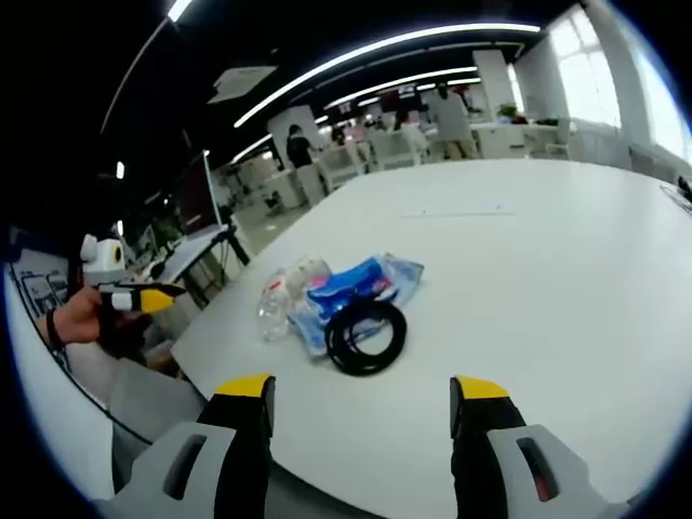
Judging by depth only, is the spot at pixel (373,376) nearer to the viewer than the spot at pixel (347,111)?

yes

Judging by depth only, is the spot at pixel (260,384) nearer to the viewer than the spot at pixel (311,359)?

yes

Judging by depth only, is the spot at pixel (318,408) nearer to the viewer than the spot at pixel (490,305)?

yes

